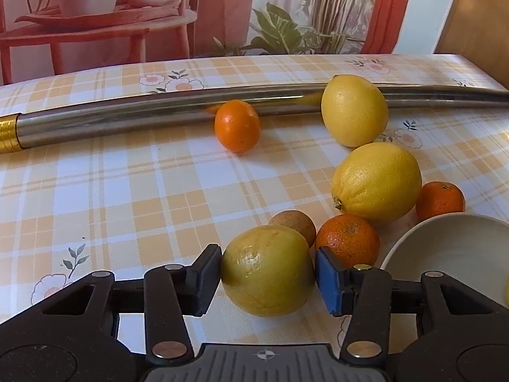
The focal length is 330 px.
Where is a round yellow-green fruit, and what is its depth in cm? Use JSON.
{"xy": [267, 264], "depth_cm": 13.2}
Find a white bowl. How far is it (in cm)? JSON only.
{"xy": [463, 255], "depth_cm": 19.9}
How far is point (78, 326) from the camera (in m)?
0.061
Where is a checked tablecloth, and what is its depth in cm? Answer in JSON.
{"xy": [96, 211], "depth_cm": 19.5}
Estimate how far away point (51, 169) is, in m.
0.212
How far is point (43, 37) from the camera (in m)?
0.510
